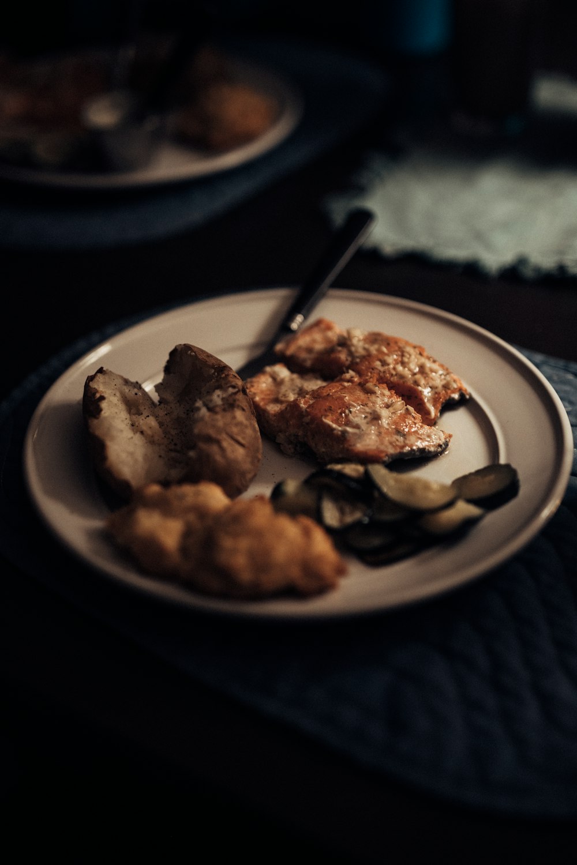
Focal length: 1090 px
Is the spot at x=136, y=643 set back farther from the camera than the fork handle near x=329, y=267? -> no
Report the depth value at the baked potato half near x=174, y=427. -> around 54.2 cm
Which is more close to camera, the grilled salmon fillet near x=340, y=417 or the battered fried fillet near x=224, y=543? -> the battered fried fillet
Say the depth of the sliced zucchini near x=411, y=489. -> around 48.5 cm
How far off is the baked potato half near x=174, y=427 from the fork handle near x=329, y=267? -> around 17.0 cm
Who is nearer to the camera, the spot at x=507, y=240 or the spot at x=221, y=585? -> the spot at x=221, y=585
